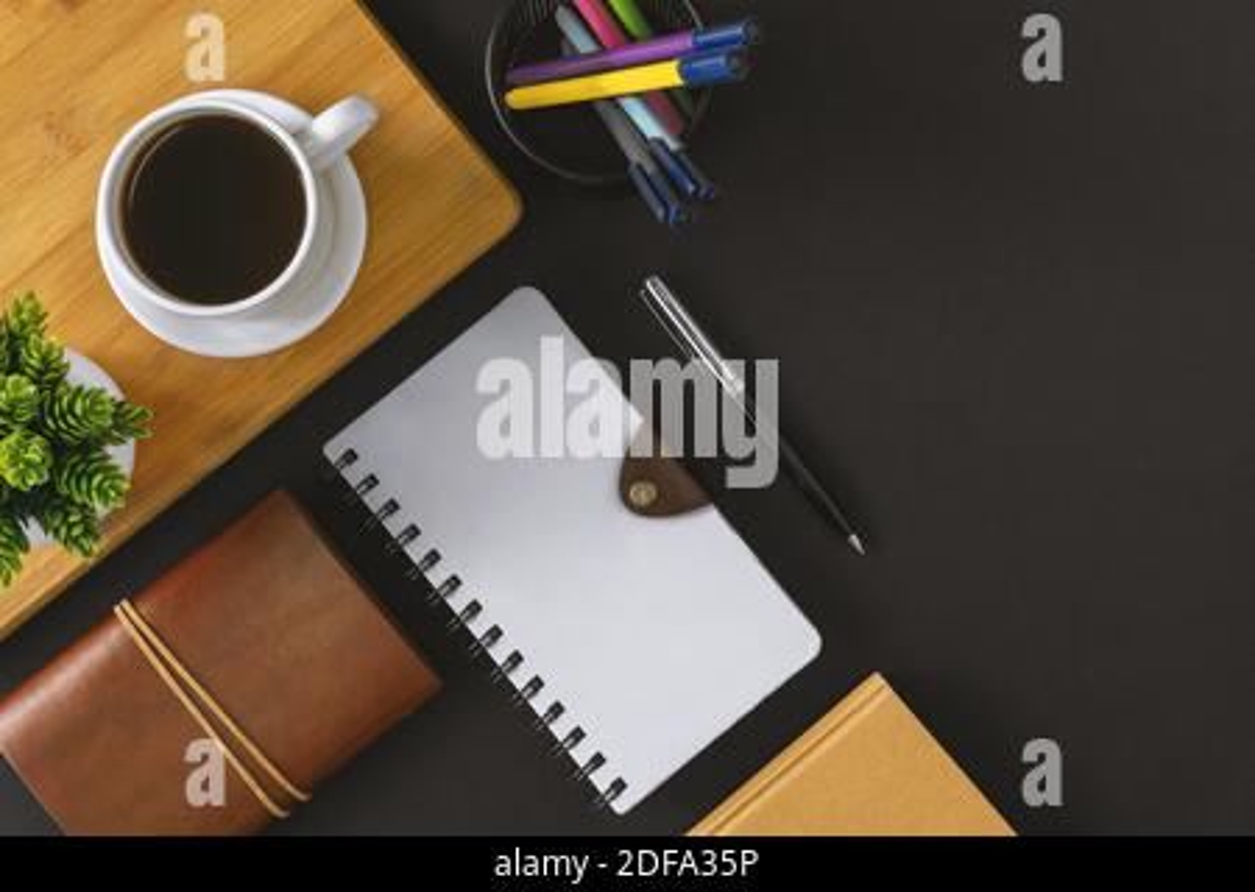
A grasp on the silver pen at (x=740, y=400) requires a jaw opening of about 8 millimeters.
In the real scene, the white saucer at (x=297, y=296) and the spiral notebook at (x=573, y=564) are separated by 175 millimeters, point to point.
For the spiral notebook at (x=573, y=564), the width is 112 millimeters.
